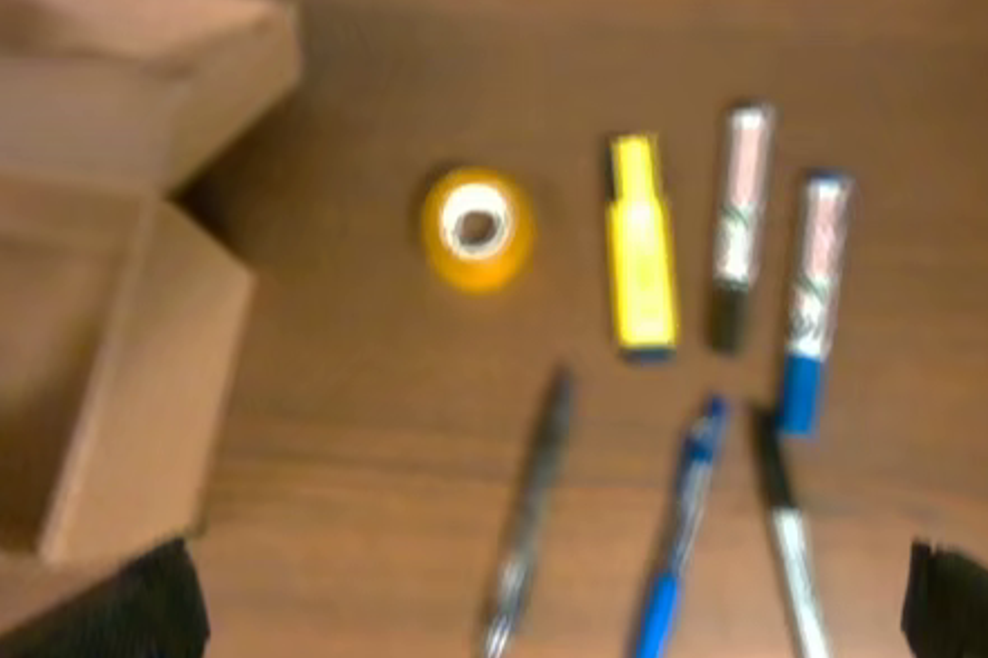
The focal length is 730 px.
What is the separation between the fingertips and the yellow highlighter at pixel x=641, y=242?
The gap is 28.2 cm.
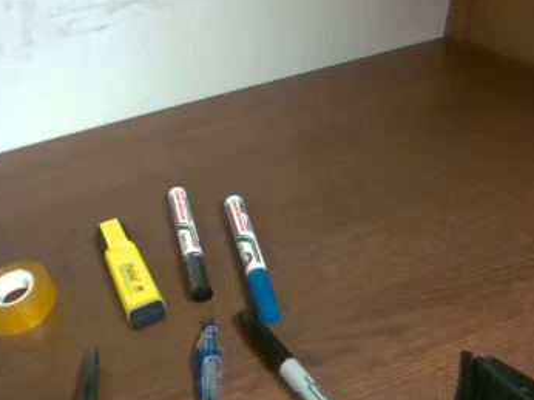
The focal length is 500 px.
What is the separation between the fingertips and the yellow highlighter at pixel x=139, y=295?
The gap is 25.0 cm.
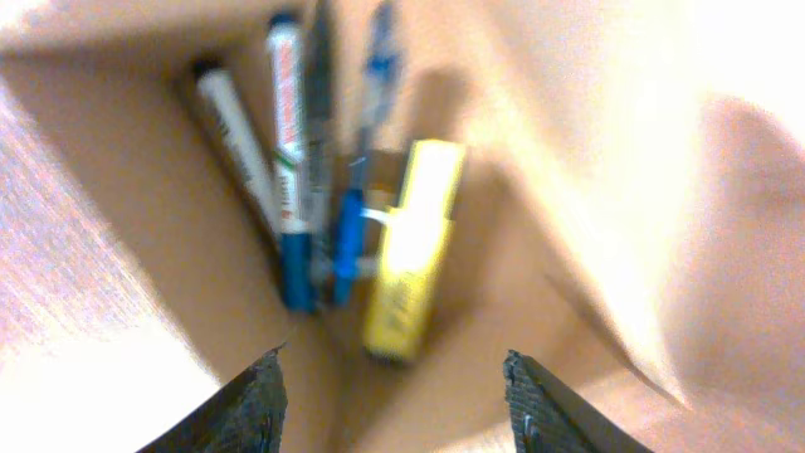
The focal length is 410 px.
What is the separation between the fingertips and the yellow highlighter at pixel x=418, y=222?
The gap is 11.2 cm.
